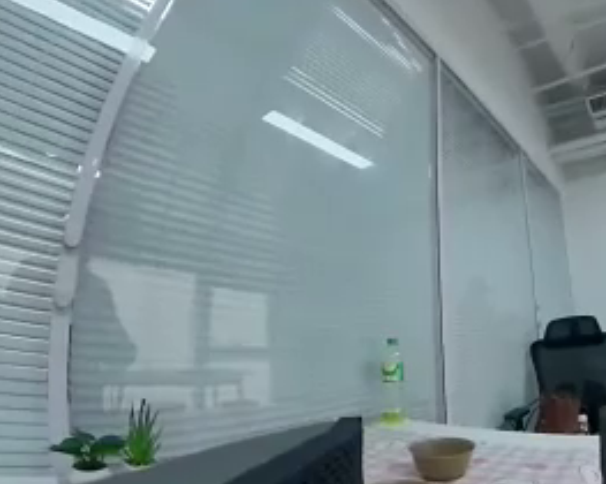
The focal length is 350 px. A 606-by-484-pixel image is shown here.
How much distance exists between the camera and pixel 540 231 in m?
2.143

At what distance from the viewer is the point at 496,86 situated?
197.0 cm

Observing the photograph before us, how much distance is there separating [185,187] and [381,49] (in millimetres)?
958

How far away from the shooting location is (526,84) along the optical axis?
8.164ft

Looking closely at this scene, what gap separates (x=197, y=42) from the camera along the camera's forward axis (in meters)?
0.843

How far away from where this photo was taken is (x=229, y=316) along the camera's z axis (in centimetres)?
81.1

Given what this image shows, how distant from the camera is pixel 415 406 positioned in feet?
3.541

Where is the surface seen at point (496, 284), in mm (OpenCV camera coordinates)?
(939, 226, 1542)

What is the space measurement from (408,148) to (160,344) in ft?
3.445

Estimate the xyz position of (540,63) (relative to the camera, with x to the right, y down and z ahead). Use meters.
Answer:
(2.023, -1.744, 2.470)

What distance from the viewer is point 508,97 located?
2.080 metres

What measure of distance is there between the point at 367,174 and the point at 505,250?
1074mm

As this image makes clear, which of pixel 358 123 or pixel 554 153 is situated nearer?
pixel 358 123

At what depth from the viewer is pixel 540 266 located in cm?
201.9

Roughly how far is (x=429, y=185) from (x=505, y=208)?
781 mm

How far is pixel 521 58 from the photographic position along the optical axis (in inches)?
98.59

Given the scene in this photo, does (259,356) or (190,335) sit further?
(259,356)

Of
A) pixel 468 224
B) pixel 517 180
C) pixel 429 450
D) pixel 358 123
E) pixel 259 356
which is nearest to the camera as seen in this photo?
pixel 429 450

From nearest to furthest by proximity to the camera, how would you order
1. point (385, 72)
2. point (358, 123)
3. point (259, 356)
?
point (259, 356) → point (358, 123) → point (385, 72)

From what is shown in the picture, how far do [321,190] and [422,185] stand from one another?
0.508 metres

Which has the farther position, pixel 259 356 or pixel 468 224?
pixel 468 224

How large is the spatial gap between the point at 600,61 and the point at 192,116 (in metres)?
3.393

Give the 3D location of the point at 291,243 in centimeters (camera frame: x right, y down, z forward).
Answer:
(-3.0, 0.3, 93.5)
